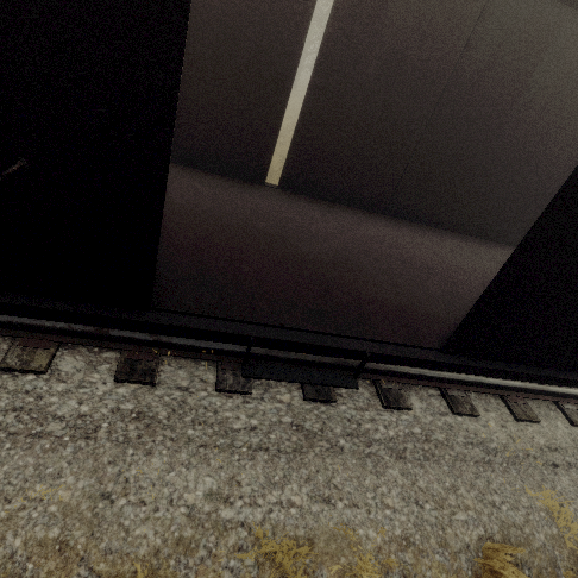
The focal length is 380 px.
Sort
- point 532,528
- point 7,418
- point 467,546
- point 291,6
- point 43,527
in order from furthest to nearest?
point 291,6, point 532,528, point 467,546, point 7,418, point 43,527

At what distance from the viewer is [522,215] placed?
23.0 ft

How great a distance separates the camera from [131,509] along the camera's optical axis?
124 inches

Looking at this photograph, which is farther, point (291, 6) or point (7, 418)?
point (291, 6)

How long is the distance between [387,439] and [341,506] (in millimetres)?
1013

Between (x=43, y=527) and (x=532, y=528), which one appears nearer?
(x=43, y=527)

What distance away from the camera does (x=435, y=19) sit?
16.4 feet

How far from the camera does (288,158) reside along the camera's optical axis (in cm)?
583

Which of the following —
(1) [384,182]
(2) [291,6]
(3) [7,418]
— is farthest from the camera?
(1) [384,182]

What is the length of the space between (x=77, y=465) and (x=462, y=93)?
259 inches

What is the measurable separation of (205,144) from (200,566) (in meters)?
5.03

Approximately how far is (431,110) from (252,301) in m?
4.29

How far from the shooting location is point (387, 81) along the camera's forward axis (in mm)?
5365

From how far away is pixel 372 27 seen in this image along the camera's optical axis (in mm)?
4954

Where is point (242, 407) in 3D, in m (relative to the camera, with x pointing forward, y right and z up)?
(4.10, -0.51, -1.27)

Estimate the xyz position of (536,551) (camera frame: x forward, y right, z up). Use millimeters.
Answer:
(4077, 2608, -2761)

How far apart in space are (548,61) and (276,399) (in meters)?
6.01

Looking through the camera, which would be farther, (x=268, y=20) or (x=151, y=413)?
(x=268, y=20)

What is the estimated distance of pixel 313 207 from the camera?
589cm

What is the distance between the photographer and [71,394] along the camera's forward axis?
3.62 m

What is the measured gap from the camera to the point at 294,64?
5081 mm

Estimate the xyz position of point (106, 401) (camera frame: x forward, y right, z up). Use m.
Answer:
(3.68, -1.78, -1.10)

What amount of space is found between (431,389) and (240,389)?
273 centimetres
